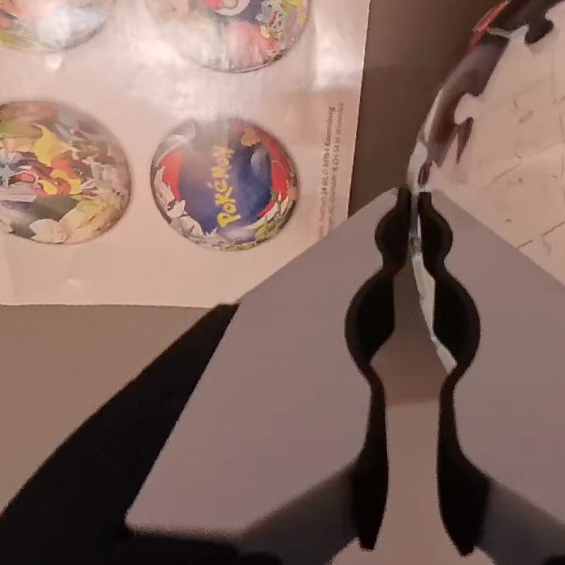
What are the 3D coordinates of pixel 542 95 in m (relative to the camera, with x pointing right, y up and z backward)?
(0.069, 0.050, -0.142)

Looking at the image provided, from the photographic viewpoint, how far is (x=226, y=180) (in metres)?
0.196

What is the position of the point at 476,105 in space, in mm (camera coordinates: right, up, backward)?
(35, 32, -99)

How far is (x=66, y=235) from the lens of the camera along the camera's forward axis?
0.208m

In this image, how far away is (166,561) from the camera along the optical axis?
67 mm

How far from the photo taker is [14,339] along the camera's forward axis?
228 millimetres

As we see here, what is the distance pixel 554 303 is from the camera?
90mm

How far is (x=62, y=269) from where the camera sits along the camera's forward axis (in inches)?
8.41

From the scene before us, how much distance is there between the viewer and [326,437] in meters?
0.076

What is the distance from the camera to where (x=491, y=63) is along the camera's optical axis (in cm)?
9.7

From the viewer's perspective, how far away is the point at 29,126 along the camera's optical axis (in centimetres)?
19.0
